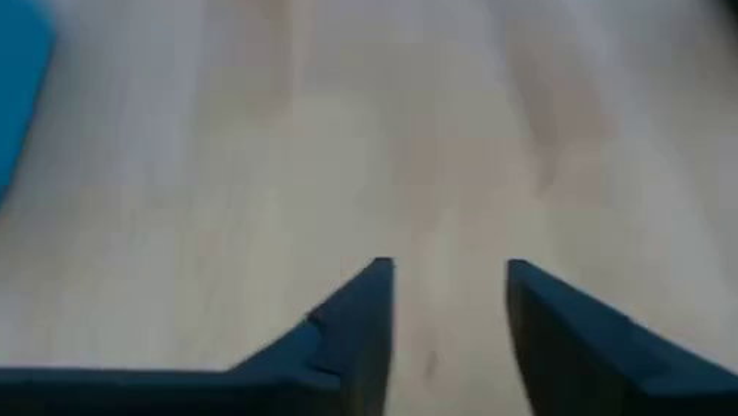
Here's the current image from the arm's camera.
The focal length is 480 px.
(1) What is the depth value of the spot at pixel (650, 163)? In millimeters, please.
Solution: 174mm.
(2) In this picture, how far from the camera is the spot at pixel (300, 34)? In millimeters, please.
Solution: 234mm.
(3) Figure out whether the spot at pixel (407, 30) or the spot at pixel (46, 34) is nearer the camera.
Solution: The spot at pixel (407, 30).
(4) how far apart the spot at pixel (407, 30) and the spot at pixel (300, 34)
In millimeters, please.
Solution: 53mm.
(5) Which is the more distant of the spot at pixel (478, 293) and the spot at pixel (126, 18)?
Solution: The spot at pixel (126, 18).
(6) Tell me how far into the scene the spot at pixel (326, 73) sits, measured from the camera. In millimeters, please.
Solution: 220mm.
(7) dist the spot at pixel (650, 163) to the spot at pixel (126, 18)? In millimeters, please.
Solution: 269mm.
